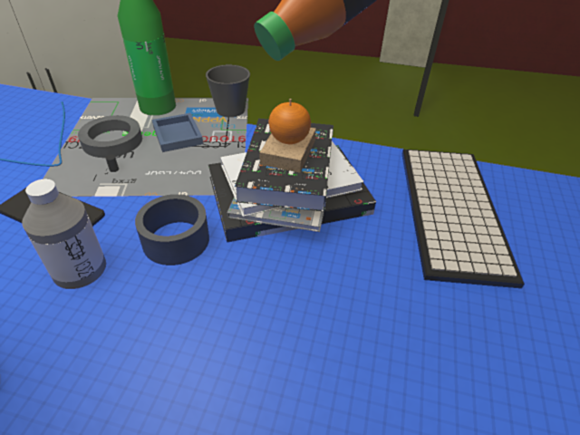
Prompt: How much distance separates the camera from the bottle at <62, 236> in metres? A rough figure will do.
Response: Somewhere near 0.50m.

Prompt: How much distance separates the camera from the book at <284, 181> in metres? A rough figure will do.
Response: Somewhere near 0.60m.

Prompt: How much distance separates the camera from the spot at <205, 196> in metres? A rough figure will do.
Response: Somewhere near 0.70m.

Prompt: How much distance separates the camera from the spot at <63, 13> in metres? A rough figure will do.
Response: Somewhere near 1.44m.

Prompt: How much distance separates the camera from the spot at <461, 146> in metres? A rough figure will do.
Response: Somewhere near 2.41m.

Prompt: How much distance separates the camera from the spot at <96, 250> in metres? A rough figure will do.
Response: Somewhere near 0.55m.

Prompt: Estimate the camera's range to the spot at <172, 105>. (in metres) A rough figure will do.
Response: The spot at <172, 105> sits about 0.89m away.

